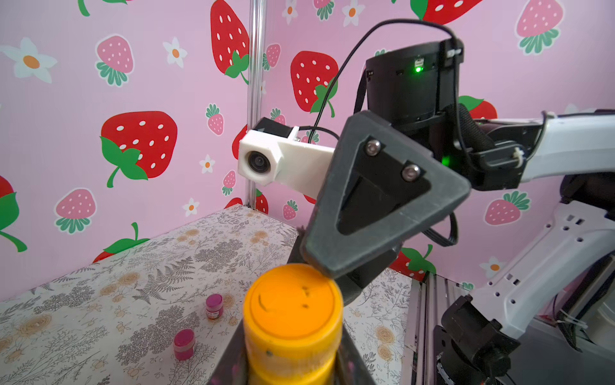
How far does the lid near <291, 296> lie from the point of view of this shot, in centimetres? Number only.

7.1

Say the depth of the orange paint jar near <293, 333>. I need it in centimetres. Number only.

6.1

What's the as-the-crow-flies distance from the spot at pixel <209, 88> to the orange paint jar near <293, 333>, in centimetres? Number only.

75.0

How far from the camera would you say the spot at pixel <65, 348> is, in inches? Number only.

14.1

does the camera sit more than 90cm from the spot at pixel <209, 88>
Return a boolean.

False

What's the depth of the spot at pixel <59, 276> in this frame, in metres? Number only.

0.489

